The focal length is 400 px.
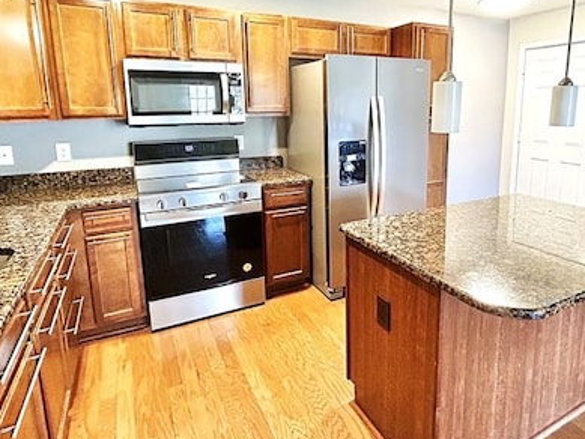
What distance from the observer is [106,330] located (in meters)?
2.72

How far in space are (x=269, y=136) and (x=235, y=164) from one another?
0.53 metres

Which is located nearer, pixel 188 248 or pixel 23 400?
pixel 23 400

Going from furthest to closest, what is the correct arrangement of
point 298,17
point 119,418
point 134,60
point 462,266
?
1. point 298,17
2. point 134,60
3. point 119,418
4. point 462,266

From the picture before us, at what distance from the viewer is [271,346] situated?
255 cm

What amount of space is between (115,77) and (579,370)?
304 centimetres

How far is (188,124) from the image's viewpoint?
2.78 meters

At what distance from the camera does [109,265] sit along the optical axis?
8.42ft

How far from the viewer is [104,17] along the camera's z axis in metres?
2.48

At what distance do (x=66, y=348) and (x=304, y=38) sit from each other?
245 centimetres

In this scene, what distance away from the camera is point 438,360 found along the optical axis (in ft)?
4.46

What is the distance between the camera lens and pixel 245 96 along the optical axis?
2897 millimetres

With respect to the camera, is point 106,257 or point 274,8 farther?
point 274,8

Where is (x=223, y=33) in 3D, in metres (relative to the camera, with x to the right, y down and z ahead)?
(-0.47, -1.31, 2.73)

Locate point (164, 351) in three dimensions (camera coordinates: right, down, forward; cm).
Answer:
(-73, 76, 258)

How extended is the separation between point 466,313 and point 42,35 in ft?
8.80

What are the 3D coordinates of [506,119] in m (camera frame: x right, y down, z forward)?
(2.49, -1.16, 4.28)

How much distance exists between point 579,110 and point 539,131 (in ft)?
1.50

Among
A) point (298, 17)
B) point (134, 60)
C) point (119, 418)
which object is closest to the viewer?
point (119, 418)

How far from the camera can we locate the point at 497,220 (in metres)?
1.78

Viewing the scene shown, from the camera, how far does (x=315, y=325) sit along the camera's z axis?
108 inches

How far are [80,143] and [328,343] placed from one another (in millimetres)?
2153
